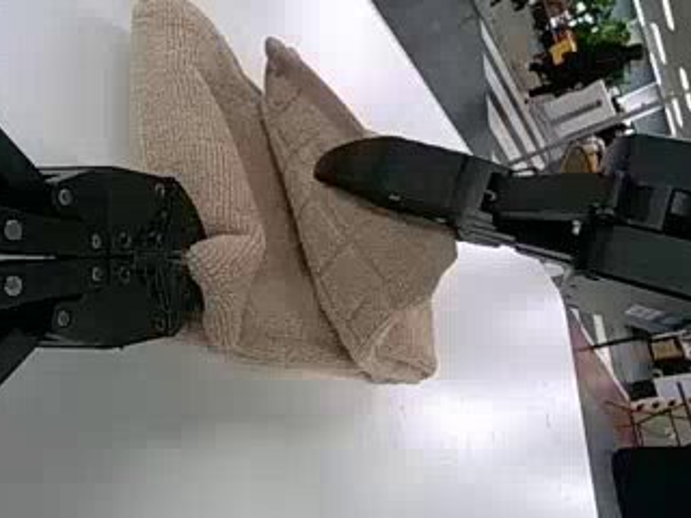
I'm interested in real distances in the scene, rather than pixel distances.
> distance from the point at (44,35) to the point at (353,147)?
14.9cm
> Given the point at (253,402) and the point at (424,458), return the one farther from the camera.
The point at (424,458)
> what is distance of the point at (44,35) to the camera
21.5cm
